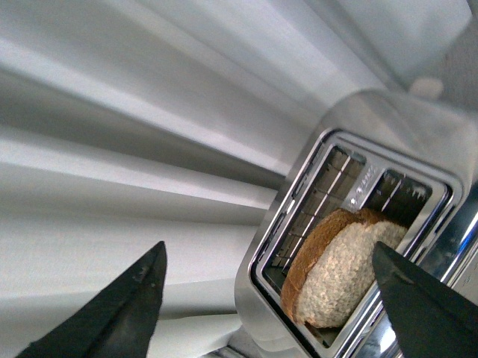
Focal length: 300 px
How far does the arm still need to advance before the fingertips are even with the bread at <335, 272> in cm?
Answer:
7.2 centimeters
Sideways distance, fingertips to the bread at <335, 272> in cm?
Answer:
right 5.9 centimeters
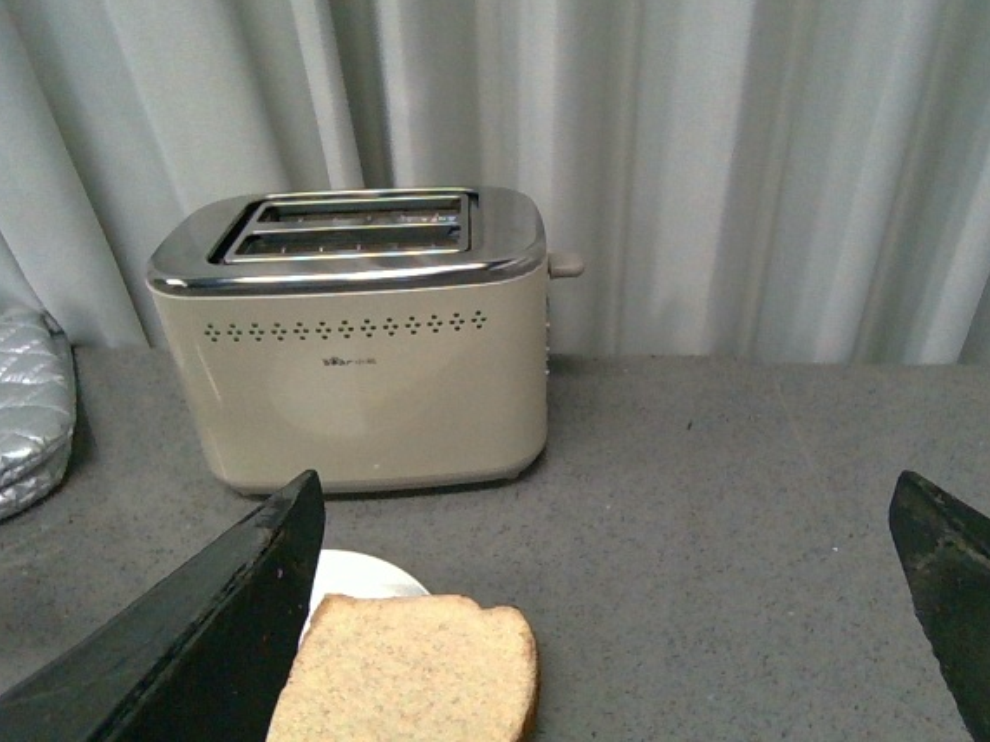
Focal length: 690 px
How far does the arm still need to advance before the fingertips are even with the bread in cm?
Answer:
14.2 centimeters
Sideways distance, fingertips to the toaster in cm?
Answer:
left 12.1 centimeters
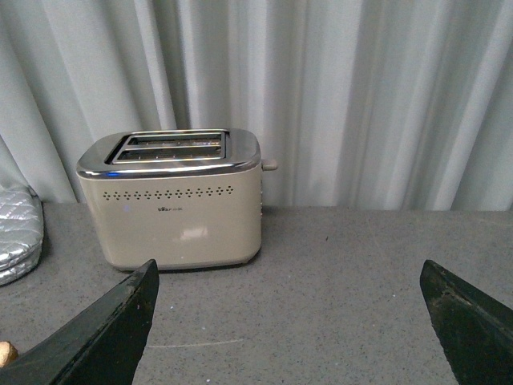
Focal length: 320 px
How far does the arm still need to advance before the fingertips are even with the toaster in cm?
Answer:
29.0 centimeters
Sideways distance, fingertips to the toaster in cm?
Answer:
left 12.1 centimeters
